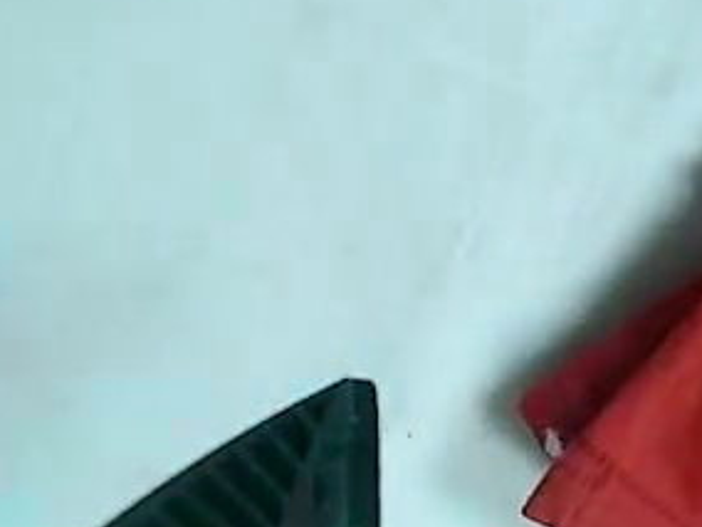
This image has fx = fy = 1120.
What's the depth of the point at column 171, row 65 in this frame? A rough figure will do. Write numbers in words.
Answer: twenty-three centimetres
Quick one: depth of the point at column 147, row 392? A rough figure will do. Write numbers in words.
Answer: twenty-five centimetres
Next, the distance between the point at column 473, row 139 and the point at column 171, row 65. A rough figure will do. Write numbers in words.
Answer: six centimetres
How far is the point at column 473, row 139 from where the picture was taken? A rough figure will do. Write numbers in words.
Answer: twenty-four centimetres
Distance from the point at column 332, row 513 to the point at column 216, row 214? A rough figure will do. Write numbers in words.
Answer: twelve centimetres
